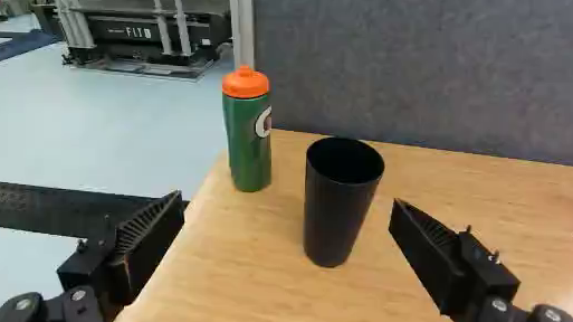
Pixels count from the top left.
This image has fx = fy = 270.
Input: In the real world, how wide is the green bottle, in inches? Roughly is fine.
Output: 3 inches
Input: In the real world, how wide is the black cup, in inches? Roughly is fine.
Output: 3 inches
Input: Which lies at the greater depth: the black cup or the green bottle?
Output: The green bottle
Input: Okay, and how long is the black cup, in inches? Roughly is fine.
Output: 7 inches
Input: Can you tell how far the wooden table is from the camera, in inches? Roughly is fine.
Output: 18 inches
